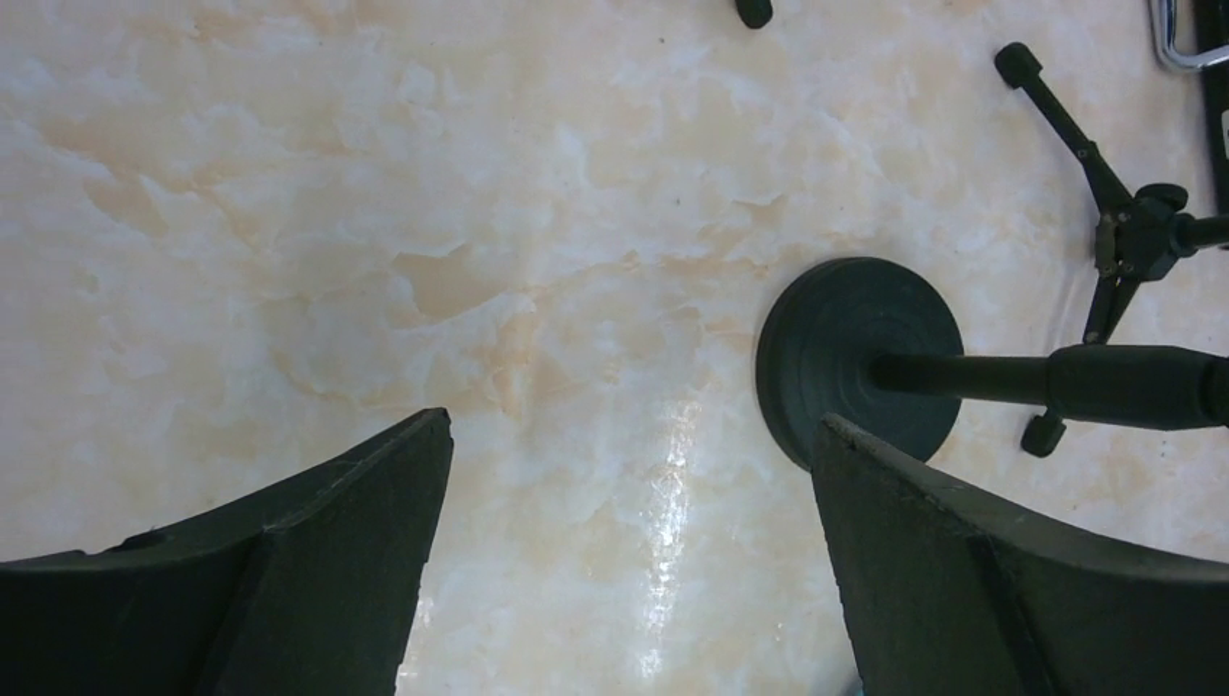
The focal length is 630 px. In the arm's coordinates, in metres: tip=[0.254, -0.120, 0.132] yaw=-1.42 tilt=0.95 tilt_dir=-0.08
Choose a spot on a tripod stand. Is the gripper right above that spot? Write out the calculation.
Tripod stand: at (1150, 235)
Going straight down, the gripper lands at: (537, 407)
Error right in the image ≈ 0.303 m
Error up in the image ≈ 0.084 m
Image right, in the arm's axes = (cos(yaw), sin(yaw)) = (cos(-1.42), sin(-1.42)) = (0.150, -0.989)
Image up, in the arm's axes = (-sin(yaw), cos(yaw)) = (0.989, 0.150)
Move = error right * image right + error up * image up = 0.303 * (0.150, -0.989) + 0.084 * (0.989, 0.150) = (0.129, -0.287) m
Target = tip + move = (0.254, -0.120) + (0.129, -0.287) = (0.383, -0.407) m
Length of the move = sqrt(0.129^2 + (-0.287)^2) = 0.315 m
Lined up (within 0.02 m)? 0.315 >= 0.02, so no
